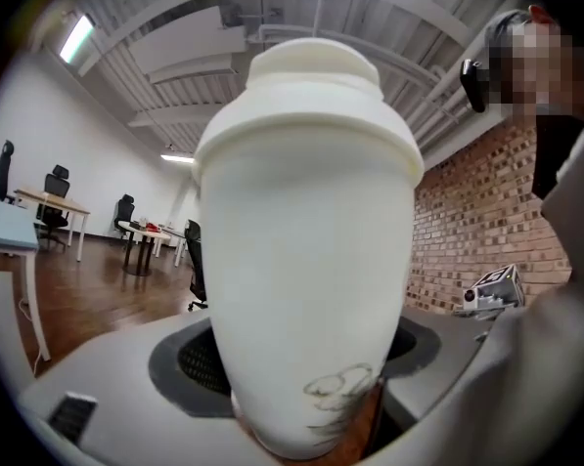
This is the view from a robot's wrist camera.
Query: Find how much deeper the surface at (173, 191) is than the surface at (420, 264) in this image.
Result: roughly 298.4cm
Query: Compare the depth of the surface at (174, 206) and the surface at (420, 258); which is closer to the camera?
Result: the surface at (420, 258)
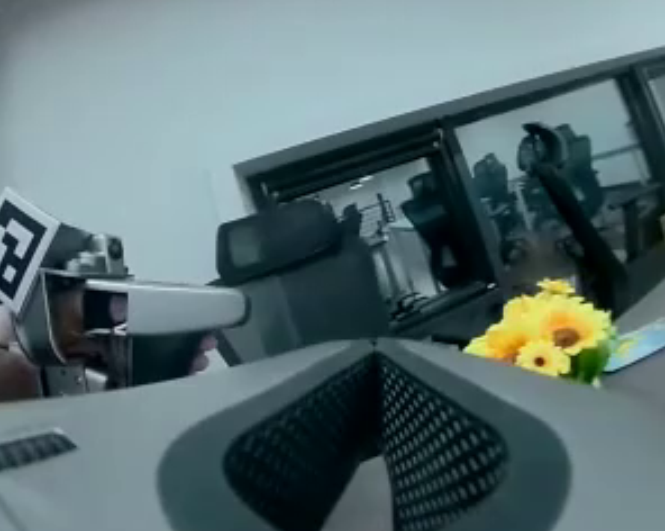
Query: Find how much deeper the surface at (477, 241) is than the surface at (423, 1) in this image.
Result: roughly 36.8cm
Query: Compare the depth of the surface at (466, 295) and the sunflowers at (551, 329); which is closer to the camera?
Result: the sunflowers at (551, 329)
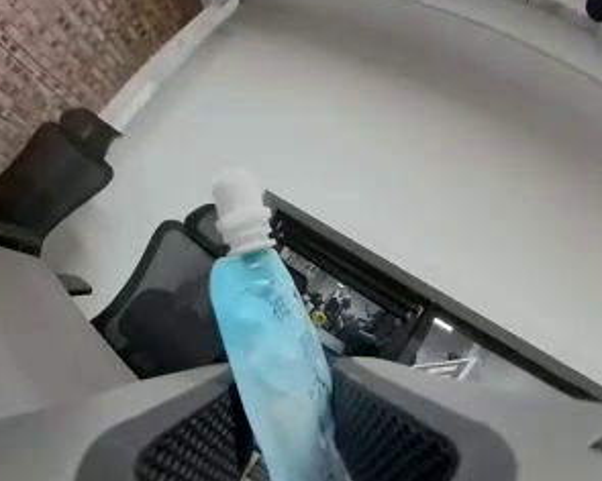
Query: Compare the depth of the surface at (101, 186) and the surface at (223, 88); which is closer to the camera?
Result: the surface at (101, 186)
